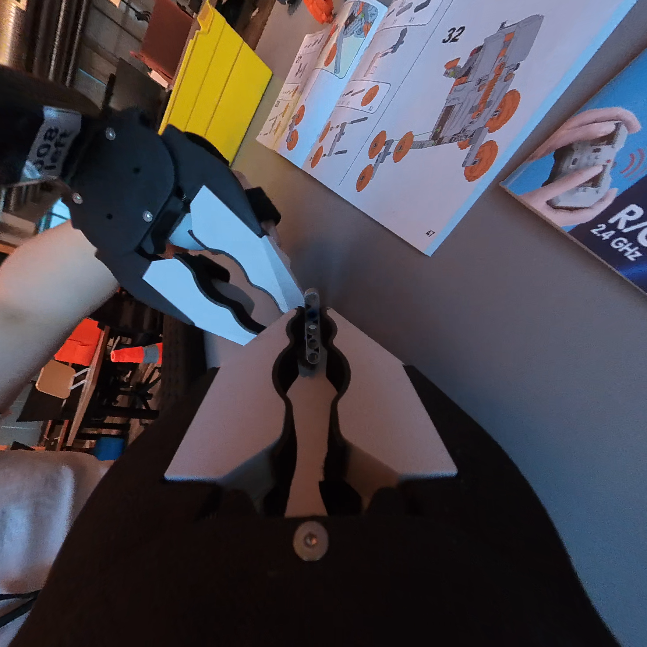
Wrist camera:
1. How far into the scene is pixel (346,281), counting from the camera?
About 0.179 metres
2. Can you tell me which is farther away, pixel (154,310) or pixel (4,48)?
Pixel (4,48)
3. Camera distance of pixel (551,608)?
About 0.045 metres
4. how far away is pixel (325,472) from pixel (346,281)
About 0.106 metres
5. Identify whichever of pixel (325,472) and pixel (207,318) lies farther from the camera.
Pixel (207,318)
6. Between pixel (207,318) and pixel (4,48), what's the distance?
About 7.218 metres
